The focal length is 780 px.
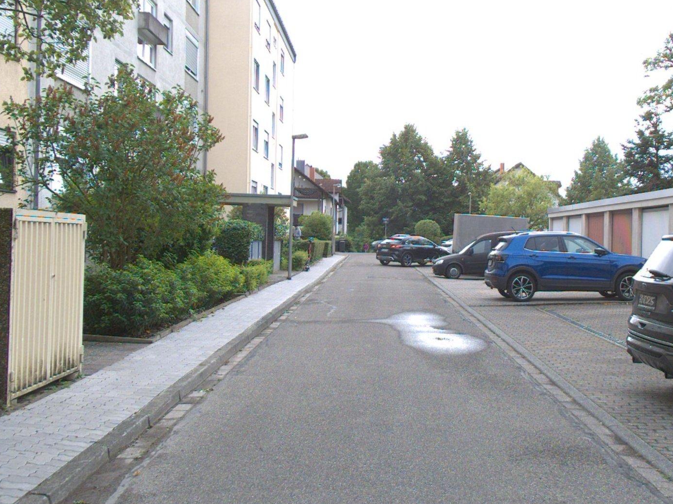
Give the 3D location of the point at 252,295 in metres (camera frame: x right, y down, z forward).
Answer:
(-1.93, 0.96, 18.21)

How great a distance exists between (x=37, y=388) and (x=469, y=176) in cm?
6465

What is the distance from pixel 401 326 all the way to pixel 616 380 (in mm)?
5237

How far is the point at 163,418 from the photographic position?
6931 mm

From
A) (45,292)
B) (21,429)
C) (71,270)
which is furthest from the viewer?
(71,270)

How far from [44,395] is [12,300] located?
3.53ft

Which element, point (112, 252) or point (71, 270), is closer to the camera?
point (71, 270)

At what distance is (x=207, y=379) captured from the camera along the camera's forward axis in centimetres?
866

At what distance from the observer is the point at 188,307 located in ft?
41.3

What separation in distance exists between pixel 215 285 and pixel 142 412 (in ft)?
25.1

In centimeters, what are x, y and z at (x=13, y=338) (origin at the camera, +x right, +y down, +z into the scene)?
(-259, 66, 647)

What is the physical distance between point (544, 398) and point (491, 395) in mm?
504

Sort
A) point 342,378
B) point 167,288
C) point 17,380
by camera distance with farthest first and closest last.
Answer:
point 167,288, point 342,378, point 17,380

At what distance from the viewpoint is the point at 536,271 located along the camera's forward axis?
18.1m

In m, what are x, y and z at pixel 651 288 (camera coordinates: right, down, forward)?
(3.03, 0.34, 7.34)

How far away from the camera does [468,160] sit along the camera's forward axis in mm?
70576

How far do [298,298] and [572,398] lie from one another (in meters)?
11.8

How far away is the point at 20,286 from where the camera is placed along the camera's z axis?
664 cm

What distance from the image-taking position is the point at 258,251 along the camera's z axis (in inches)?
974

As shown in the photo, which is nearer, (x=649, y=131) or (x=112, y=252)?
(x=112, y=252)

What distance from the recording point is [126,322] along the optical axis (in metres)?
10.4

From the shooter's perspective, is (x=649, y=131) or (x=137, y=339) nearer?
(x=137, y=339)

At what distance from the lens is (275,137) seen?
150ft
